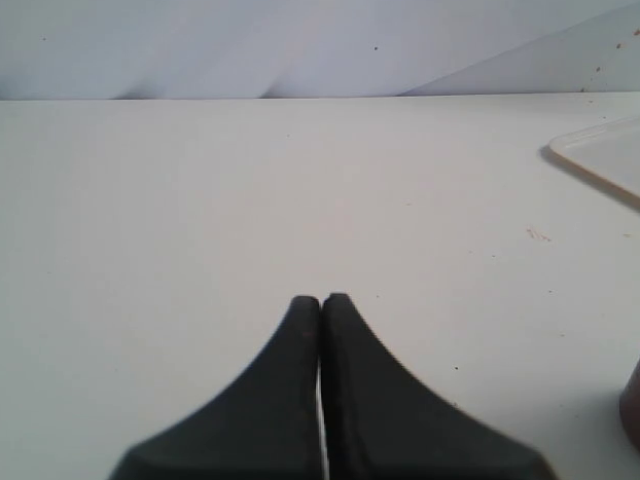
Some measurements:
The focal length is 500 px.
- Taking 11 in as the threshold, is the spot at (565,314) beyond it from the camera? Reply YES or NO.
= YES
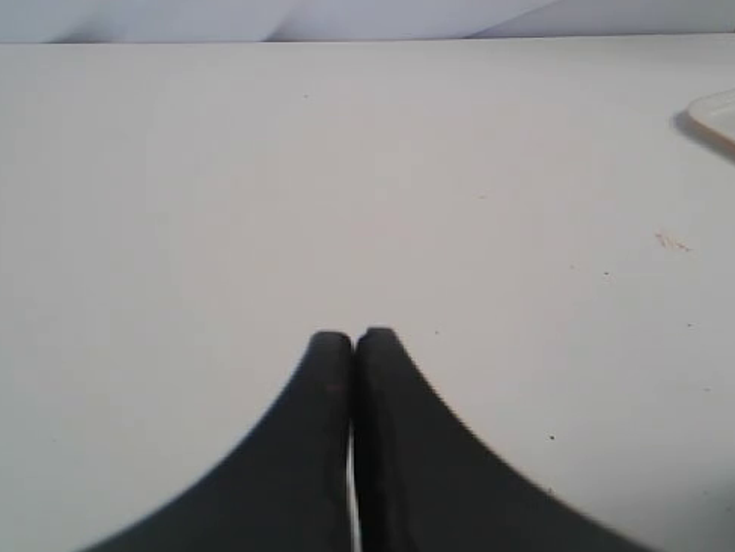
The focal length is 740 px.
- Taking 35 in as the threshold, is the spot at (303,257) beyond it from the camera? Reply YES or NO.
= NO
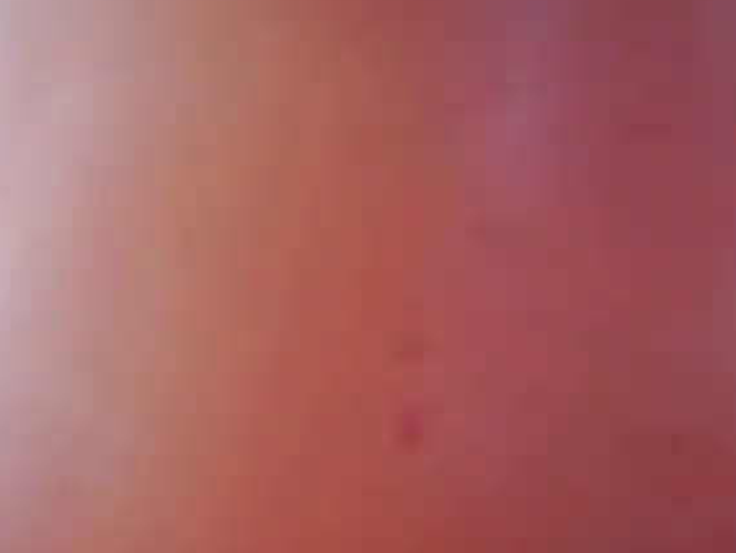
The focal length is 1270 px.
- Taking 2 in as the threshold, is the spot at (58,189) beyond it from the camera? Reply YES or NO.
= YES
